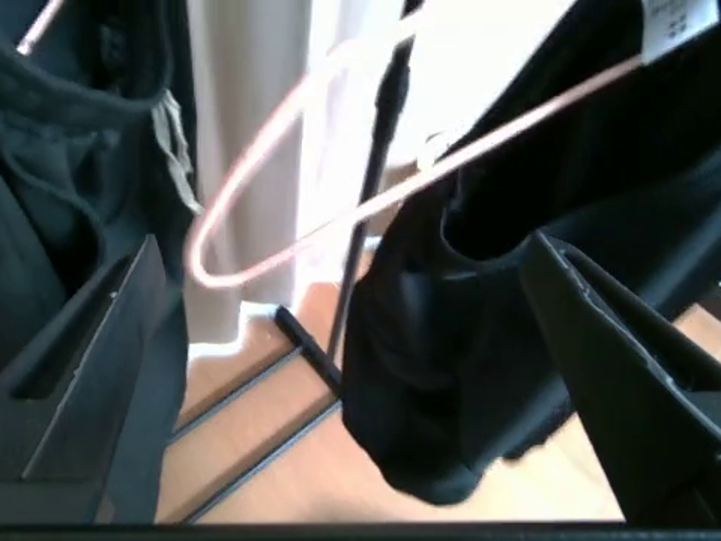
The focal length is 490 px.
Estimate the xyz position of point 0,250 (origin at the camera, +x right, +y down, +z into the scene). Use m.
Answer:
(-0.148, -0.008, 0.184)

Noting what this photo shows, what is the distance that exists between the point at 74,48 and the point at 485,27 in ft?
2.54

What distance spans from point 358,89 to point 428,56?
0.14 m

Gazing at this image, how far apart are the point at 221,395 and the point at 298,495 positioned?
28.8cm

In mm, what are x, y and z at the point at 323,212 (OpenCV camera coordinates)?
(-83, -127, 1065)

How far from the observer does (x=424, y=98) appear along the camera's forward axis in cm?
93.7

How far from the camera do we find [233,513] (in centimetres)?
100.0

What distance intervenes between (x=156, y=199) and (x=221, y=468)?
2.785 feet

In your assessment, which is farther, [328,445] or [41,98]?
[328,445]

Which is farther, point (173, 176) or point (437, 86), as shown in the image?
point (437, 86)

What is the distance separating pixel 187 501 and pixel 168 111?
3.042 feet

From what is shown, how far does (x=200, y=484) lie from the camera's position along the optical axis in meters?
1.02

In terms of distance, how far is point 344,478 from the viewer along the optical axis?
3.546 ft

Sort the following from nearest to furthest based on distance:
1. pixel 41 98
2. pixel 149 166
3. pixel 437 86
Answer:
pixel 41 98, pixel 149 166, pixel 437 86

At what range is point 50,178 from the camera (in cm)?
21.2

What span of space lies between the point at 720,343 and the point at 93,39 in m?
1.64

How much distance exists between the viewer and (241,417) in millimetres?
1117

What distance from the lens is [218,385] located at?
115.1cm

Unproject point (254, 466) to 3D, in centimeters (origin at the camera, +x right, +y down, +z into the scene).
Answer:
(-23.6, 43.5, 105.6)

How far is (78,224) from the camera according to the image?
224 millimetres

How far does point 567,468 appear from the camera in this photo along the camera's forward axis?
1.18 meters

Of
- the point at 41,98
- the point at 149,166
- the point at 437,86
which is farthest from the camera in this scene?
the point at 437,86
